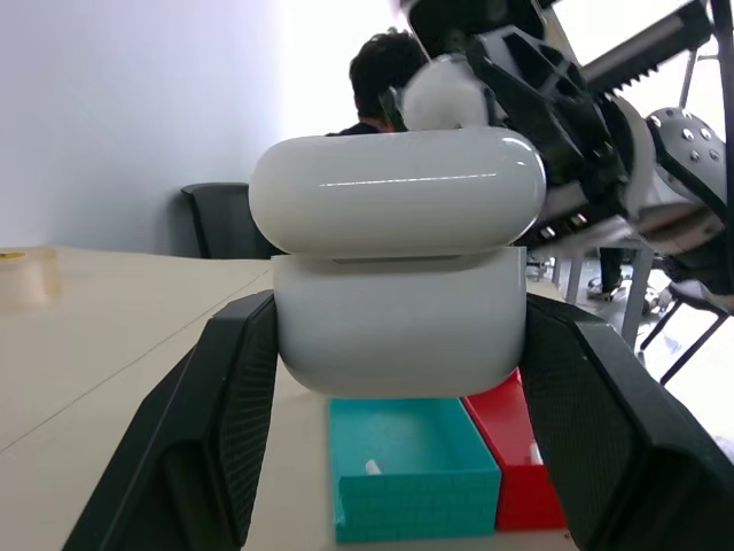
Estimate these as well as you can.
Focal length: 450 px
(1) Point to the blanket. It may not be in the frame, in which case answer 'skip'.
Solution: skip
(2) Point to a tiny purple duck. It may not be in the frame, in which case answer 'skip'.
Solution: skip
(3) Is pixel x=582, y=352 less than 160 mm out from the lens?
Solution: Yes
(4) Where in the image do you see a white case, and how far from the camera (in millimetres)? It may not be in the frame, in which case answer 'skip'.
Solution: x=399, y=276, 87 mm
